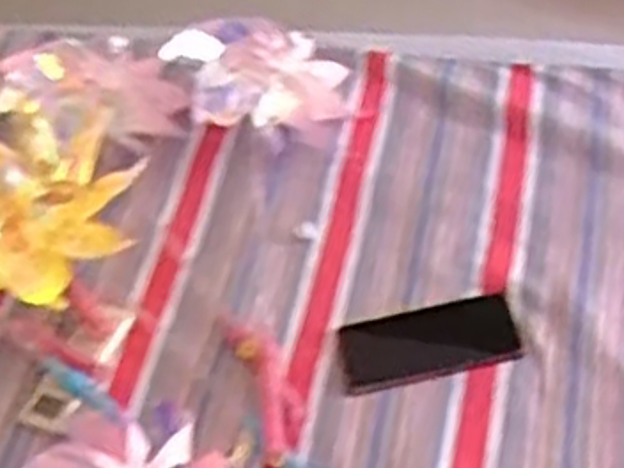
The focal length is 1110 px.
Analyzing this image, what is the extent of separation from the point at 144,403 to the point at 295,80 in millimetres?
371

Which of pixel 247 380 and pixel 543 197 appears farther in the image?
pixel 543 197

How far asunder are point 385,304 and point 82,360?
0.28m

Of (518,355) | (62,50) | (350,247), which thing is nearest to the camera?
(518,355)

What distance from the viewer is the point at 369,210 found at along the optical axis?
109.1 cm

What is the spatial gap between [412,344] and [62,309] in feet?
1.05

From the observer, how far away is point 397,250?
1081 mm

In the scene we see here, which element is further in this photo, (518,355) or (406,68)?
(406,68)

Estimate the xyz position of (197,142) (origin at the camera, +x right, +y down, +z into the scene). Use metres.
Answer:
(-0.113, -0.090, 1.151)

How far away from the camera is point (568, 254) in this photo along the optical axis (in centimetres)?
106.3

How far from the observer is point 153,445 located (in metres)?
0.96

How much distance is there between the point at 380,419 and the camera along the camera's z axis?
0.97m

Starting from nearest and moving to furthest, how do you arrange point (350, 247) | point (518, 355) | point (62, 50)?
point (518, 355) < point (350, 247) < point (62, 50)

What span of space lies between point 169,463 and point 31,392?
17.7 cm

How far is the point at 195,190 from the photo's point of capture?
113.9cm

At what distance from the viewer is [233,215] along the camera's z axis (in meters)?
1.14

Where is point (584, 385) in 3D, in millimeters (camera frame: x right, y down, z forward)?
(238, 132, 951)

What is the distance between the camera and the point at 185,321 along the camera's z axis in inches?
41.69

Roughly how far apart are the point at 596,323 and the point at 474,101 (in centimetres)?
30.1

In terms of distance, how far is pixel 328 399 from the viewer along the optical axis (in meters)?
0.98

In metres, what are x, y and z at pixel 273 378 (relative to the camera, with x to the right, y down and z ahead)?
(-0.034, 0.130, 0.998)

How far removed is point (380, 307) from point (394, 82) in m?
0.28
